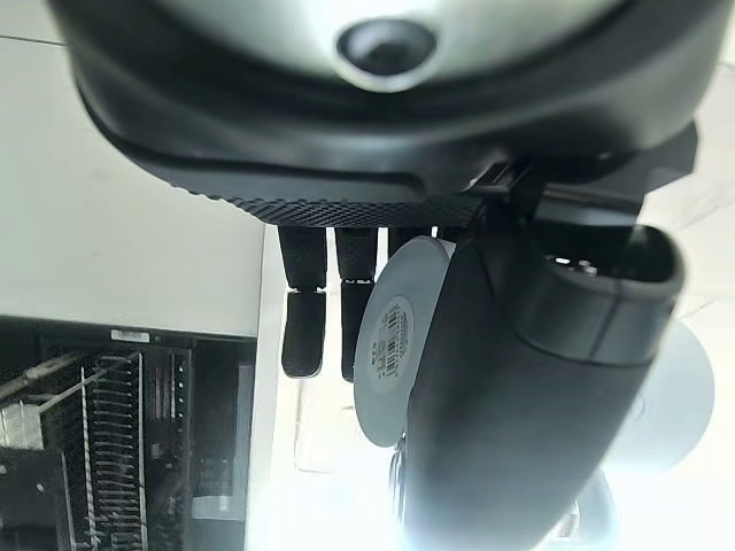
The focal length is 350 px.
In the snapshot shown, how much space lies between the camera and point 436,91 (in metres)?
0.047

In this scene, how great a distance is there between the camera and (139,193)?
1.699 feet

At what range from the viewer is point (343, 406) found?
1.830 feet

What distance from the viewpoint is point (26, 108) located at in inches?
19.56

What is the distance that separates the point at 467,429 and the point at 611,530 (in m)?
0.057

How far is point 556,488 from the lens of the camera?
6.4 cm

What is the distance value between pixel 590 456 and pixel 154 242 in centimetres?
61.5

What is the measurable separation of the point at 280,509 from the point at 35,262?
557 mm

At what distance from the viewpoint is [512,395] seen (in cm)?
5.7

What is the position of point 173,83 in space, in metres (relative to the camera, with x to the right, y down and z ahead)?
(-0.028, -0.027, 0.045)

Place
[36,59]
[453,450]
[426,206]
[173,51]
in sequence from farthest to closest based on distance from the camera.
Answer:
[36,59]
[426,206]
[453,450]
[173,51]

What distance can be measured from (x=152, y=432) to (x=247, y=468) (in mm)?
168

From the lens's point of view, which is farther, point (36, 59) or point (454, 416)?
point (36, 59)

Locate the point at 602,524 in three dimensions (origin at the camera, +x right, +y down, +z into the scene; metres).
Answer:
(0.048, 0.052, 0.076)

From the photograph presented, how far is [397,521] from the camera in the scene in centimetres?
8.1

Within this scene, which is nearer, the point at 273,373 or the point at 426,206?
the point at 426,206

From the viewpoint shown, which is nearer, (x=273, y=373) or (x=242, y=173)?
(x=242, y=173)

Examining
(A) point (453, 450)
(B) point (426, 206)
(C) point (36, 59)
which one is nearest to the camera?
(A) point (453, 450)

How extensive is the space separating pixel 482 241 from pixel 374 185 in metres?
0.021

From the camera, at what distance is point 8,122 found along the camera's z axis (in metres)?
0.499

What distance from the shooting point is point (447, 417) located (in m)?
0.064

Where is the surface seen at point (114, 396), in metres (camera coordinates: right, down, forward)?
(-0.439, 0.175, 0.564)

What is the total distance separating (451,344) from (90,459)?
2.553 ft
